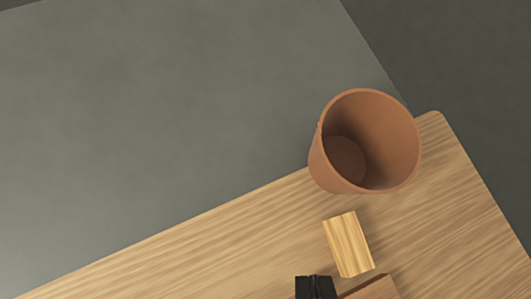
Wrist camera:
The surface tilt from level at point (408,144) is 80°.
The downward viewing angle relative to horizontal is 71°.
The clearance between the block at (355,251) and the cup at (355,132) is 14 mm.
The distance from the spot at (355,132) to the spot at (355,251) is 113 mm.
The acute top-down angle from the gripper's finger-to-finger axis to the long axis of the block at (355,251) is 72°.
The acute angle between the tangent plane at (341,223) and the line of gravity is 90°.
